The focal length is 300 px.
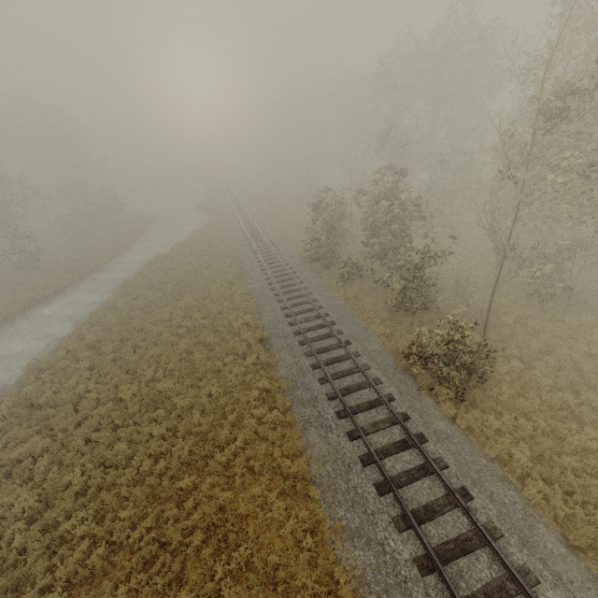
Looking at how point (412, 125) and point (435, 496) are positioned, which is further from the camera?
point (412, 125)

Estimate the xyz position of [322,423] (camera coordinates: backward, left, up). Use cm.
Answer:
(-1167, -93, -487)

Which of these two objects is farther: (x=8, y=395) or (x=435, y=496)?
(x=8, y=395)

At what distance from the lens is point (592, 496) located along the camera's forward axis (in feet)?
28.8

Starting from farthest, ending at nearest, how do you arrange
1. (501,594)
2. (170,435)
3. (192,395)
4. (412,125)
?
(412,125) > (192,395) > (170,435) > (501,594)

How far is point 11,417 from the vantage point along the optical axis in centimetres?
1423

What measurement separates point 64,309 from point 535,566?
3086 centimetres

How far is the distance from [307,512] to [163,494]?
4.95 meters

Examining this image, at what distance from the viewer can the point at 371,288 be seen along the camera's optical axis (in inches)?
840

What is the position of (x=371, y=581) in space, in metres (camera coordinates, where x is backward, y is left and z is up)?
(-7.53, -1.82, -7.12)

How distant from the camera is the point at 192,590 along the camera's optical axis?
8.17m

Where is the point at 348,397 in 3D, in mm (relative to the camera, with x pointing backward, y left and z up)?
(-12461, -2044, -4108)

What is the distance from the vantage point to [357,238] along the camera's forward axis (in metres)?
30.2

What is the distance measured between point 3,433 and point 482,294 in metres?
26.7

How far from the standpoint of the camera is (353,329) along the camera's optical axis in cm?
1680

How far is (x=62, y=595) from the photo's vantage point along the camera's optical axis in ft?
27.5

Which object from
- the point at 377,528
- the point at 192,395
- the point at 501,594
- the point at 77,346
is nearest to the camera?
the point at 501,594

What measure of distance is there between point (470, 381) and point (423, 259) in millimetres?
5814

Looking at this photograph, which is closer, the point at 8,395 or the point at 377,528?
the point at 377,528

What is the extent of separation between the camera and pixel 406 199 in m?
17.4

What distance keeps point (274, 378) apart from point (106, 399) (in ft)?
26.8
